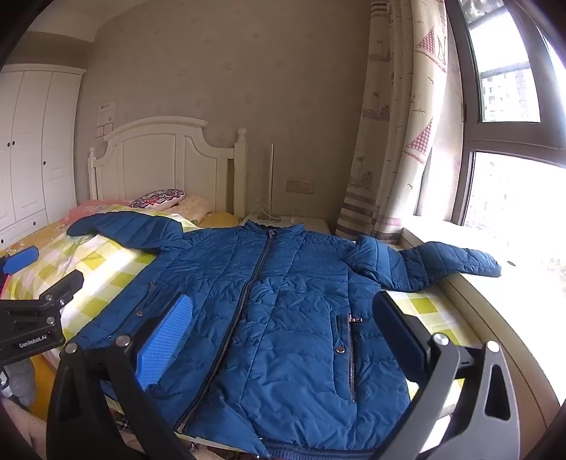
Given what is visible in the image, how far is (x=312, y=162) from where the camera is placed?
129.1 cm

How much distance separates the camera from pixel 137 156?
1.30 m

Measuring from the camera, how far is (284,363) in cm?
23.3

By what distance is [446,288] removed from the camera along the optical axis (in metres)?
0.41

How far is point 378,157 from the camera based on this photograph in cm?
93.2

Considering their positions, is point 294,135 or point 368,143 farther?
point 294,135

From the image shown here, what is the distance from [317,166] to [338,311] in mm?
1103

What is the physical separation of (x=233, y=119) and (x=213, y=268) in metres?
1.12

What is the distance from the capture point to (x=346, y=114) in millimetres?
1160

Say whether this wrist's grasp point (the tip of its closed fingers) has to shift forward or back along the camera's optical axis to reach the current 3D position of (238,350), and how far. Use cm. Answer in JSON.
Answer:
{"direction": "forward", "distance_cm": 11.5}

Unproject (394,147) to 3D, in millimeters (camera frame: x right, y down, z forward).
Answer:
(371, -290, 620)

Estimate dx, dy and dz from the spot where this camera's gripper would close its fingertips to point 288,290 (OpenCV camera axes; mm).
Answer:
(8, 69, 269)

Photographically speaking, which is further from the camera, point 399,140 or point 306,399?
point 399,140

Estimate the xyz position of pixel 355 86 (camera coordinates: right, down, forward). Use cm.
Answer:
(45.0, -92.3, 108.7)

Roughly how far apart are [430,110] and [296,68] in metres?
0.96

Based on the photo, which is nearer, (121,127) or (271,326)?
(271,326)

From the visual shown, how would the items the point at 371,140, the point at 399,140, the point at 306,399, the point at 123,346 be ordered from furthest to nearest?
the point at 371,140 → the point at 399,140 → the point at 306,399 → the point at 123,346

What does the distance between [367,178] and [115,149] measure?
185.9 centimetres

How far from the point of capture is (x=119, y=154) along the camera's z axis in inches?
51.03

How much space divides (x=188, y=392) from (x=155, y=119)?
1.65 meters

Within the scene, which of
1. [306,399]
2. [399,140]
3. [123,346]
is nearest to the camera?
[123,346]

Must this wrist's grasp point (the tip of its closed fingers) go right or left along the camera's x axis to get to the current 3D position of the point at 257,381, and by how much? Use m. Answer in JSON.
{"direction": "left", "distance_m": 0.030}

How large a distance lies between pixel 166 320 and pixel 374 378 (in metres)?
0.26

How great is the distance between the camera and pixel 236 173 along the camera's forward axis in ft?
4.29

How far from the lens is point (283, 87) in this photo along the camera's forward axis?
113.4 cm

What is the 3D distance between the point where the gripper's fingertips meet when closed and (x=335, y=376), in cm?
18.2

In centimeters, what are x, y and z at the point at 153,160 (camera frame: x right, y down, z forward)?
(-94.3, -52.7, 130.7)
